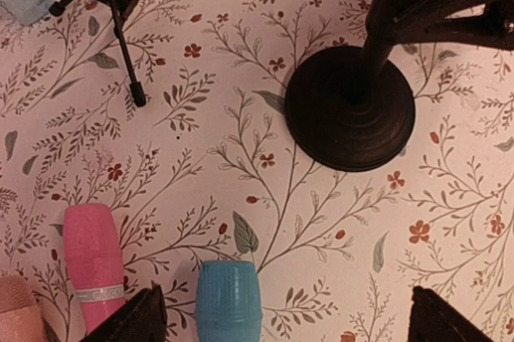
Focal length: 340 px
[request] In image coordinates, is the pink microphone at (90, 235) located right or left of the blue microphone at (227, 299)?
[reply] Left
[request] Measured from the pink microphone at (90, 235), is the blue microphone at (227, 299) up or down in the camera frame?
[reply] Down
[request] Would the fingertips end up beyond the pink microphone at (90, 235) if the gripper moved forward exactly 20 cm?
[reply] Yes
